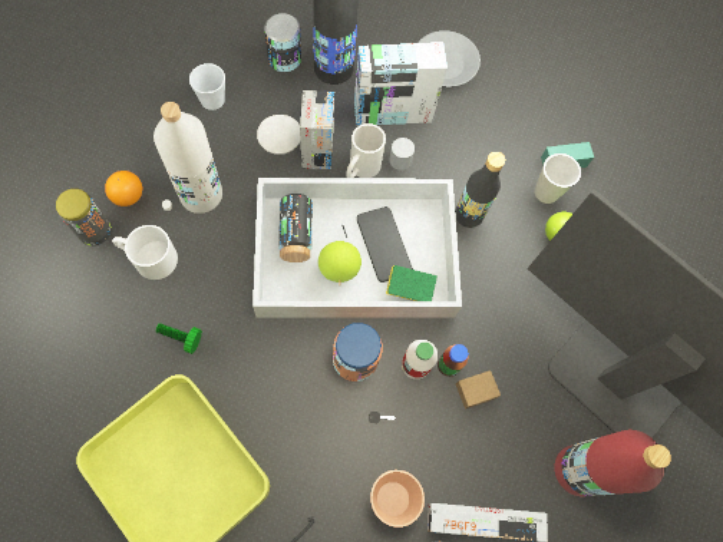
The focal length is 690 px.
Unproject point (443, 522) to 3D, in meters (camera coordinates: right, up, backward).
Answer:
(0.137, -0.421, -1.169)

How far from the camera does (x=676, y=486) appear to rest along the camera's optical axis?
4.101 ft

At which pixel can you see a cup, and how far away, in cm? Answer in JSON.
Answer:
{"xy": [208, 82], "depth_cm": 144.5}

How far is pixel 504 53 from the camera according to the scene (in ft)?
5.066

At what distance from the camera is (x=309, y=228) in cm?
131.7

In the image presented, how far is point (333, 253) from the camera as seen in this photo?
1.271 m

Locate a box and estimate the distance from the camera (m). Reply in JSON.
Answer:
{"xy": [399, 82], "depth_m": 1.322}

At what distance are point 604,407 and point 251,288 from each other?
692 millimetres

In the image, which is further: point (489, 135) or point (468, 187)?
point (489, 135)

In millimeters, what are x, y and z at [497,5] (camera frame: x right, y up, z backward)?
(315, 619, -1589)

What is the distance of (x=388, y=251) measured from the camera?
1.356 meters

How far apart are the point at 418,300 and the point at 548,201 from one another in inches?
14.00

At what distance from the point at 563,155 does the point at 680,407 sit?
0.519 metres

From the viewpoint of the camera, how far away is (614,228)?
0.976m

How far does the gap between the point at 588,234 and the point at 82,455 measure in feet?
2.964

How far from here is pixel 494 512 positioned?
1179 millimetres

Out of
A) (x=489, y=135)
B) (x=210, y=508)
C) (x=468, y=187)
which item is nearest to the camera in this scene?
(x=210, y=508)

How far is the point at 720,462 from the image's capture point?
4.164 ft

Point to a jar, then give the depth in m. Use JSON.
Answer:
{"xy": [83, 217], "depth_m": 1.224}

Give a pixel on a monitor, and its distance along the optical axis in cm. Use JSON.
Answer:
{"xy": [663, 340], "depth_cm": 107.5}
